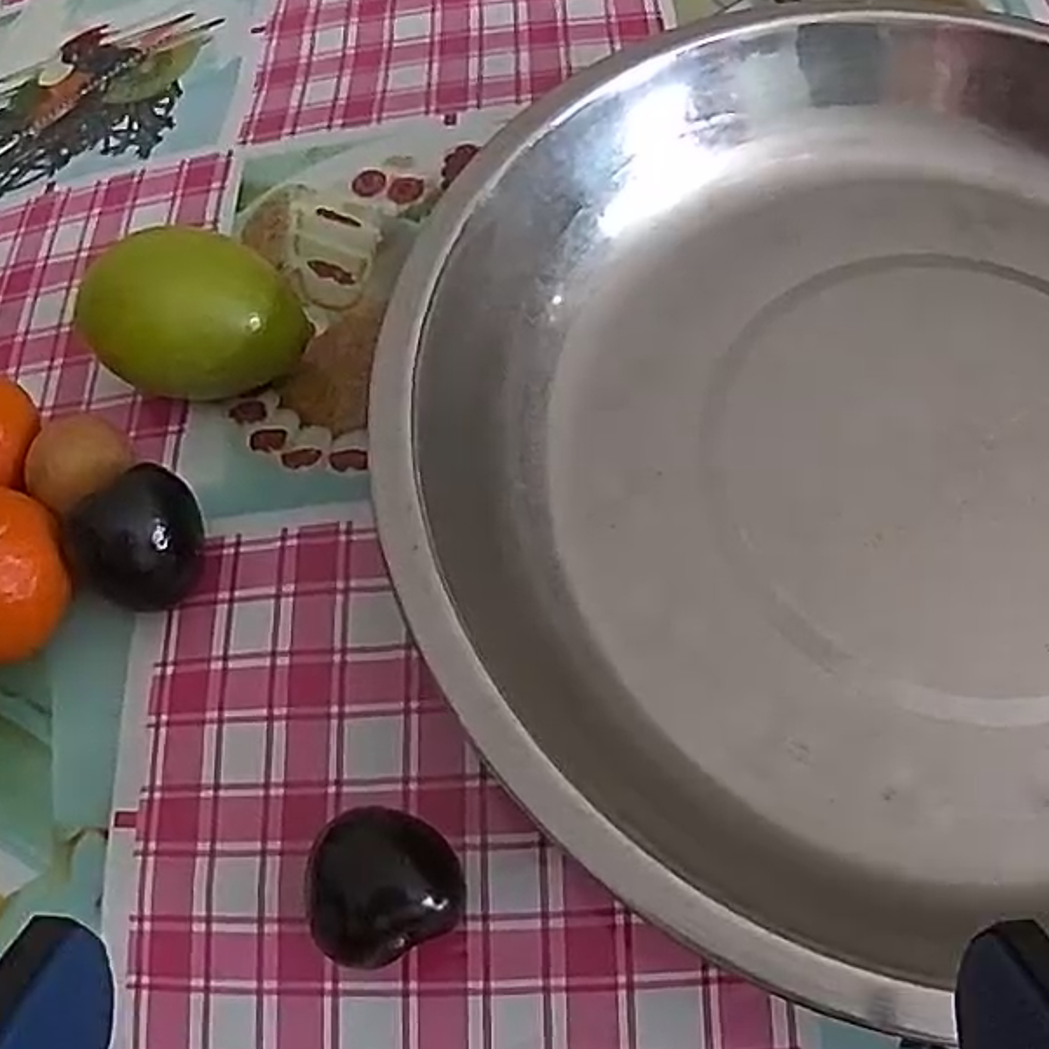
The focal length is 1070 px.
**Question:** If the image were rotated 90 degrees counterclockwise, would the dark cherry @ x=380, y=868 be below or above the brown fruit @ x=81, y=452?
[a] below
[b] above
**Answer:** b

**Question:** If a robot correctly reported which side of the brown fruit @ x=81, y=452 the dark cherry @ x=380, y=868 is on, what did it report, right or left?
[a] right
[b] left
**Answer:** a

**Question:** If the camera swivels sideways, in which direction, right or left, does the steel plate @ x=924, y=492 get centred before it is lost?
[a] left
[b] right
**Answer:** b

